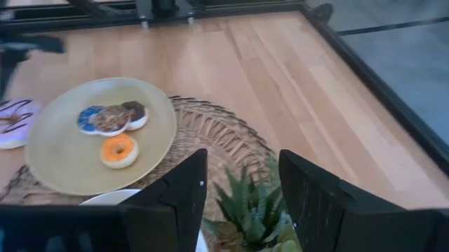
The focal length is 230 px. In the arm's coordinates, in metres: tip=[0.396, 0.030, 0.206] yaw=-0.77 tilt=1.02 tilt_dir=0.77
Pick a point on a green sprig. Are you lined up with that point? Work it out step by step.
Green sprig: pixel (249, 209)
Going straight down, the gripper lands at: (228, 225)
Error right in the image ~ 0.019 m
Error up in the image ~ 0.016 m
Image right, in the arm's axes = (cos(yaw), sin(yaw)) = (cos(-0.77), sin(-0.77)) = (0.718, -0.696)
Image up, in the arm's axes = (-sin(yaw), cos(yaw)) = (0.696, 0.718)
Move = error right * image right + error up * image up = 0.019 * (0.718, -0.696) + 0.016 * (0.696, 0.718) = (0.025, -0.002) m
Goal = tip + move = (0.396, 0.030) + (0.025, -0.002) = (0.421, 0.028) m
Distance to move = sqrt(0.025**2 + (-0.002)**2) = 0.025 m
Lined up (within 0.02 m)? 0.025 >= 0.02, so no
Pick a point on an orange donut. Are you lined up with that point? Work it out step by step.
Orange donut: pixel (117, 151)
Going straight down, the gripper lands at: (228, 225)
Error right in the image ~ -0.148 m
Error up in the image ~ 0.111 m
Image right, in the arm's axes = (cos(yaw), sin(yaw)) = (cos(-0.77), sin(-0.77)) = (0.718, -0.696)
Image up, in the arm's axes = (-sin(yaw), cos(yaw)) = (0.696, 0.718)
Move = error right * image right + error up * image up = -0.148 * (0.718, -0.696) + 0.111 * (0.696, 0.718) = (-0.029, 0.183) m
Goal = tip + move = (0.396, 0.030) + (-0.029, 0.183) = (0.367, 0.213) m
Distance to move = sqrt((-0.029)**2 + 0.183**2) = 0.185 m
Lined up (within 0.02 m)? 0.185 >= 0.02, so no
